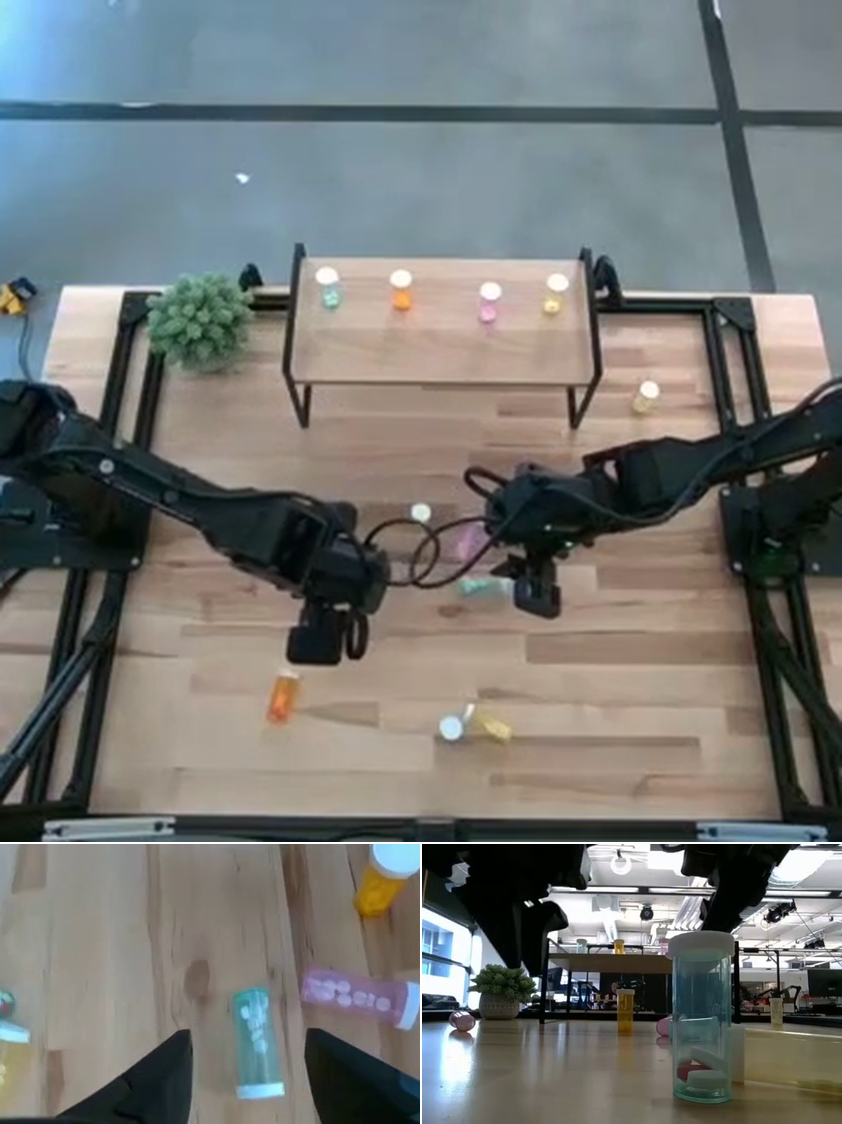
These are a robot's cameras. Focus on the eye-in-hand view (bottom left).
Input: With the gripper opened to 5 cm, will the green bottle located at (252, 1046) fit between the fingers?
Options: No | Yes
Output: Yes
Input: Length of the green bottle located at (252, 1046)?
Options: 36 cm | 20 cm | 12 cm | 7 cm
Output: 7 cm
